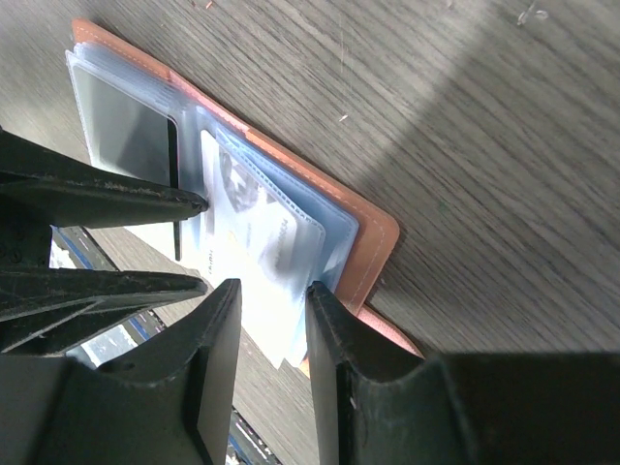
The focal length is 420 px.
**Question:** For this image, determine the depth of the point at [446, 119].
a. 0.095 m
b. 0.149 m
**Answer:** a. 0.095 m

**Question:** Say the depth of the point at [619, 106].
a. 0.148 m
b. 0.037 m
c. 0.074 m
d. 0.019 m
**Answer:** c. 0.074 m

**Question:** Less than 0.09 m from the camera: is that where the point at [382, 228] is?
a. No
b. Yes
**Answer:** a. No

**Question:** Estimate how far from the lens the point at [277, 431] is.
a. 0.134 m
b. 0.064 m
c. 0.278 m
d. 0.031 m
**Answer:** c. 0.278 m

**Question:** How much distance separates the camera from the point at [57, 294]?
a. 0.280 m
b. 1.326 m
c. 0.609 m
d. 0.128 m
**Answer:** d. 0.128 m

